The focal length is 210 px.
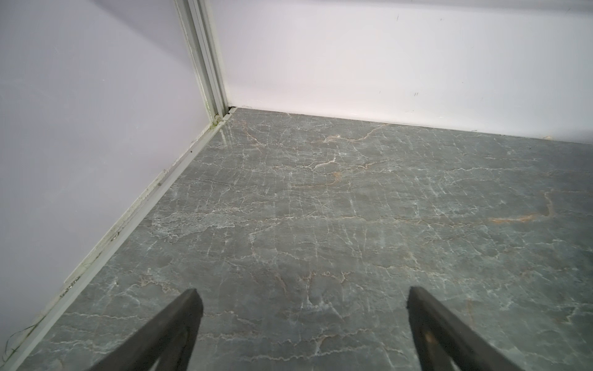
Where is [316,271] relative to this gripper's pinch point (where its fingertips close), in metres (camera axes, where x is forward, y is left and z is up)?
(0.109, -0.017, -0.030)

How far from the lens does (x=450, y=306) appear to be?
7.17 inches

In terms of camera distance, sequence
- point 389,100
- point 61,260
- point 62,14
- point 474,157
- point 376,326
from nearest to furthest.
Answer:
point 376,326
point 62,14
point 61,260
point 474,157
point 389,100

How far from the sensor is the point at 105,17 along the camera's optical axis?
248mm

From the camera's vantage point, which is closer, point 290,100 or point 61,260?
point 61,260

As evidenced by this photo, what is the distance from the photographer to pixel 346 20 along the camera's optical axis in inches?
13.23

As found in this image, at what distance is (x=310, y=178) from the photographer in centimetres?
29.3

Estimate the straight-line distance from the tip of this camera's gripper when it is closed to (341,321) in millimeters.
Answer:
105

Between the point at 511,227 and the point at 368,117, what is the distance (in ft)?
0.878

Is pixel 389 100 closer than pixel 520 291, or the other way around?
pixel 520 291

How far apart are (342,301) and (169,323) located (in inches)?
5.85

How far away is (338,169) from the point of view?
30.4 cm

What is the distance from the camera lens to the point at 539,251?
8.58 inches

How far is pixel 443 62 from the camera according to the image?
1.141 ft

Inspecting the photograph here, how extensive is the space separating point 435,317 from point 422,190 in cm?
23.3

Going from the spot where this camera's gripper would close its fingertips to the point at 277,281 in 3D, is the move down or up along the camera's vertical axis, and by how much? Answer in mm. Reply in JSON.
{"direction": "down", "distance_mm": 36}

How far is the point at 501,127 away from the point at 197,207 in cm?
53.4

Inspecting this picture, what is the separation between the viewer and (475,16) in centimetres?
30.9

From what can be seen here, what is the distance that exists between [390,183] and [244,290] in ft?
0.719

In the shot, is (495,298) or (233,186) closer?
(495,298)

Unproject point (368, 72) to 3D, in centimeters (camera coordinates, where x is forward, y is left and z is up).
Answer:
(37.5, -12.4, 18.6)

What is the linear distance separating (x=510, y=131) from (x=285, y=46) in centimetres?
43.9

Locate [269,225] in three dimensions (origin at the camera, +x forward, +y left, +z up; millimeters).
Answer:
(240, 35, -46)

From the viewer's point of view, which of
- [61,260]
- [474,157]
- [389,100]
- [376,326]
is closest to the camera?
[376,326]

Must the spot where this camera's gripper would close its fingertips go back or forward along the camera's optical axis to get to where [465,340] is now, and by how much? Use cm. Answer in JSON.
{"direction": "back", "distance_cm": 3.0}

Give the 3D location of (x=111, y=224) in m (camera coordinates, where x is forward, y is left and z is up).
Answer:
(0.283, 0.257, -0.052)

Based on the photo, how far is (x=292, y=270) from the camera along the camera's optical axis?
20.5 centimetres
